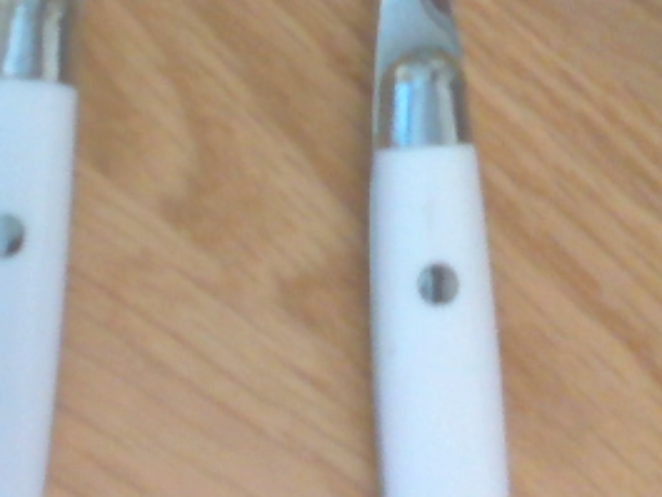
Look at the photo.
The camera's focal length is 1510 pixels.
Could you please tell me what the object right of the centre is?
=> It is a utensil with a white handle, a round metal rivet and a shiny metal upper part, most of which is out of view.
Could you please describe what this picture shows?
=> This is a blurry close-up of two white-handled utensils with shiny metal collars and round rivets, lying on a wood-grain surface.
Where along the depth axis is the point at pixel <445, 380>, counting from the camera? Give it in metres. No need to be exact.
=> About 0.19 m.
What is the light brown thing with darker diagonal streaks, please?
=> A wood-grain surface
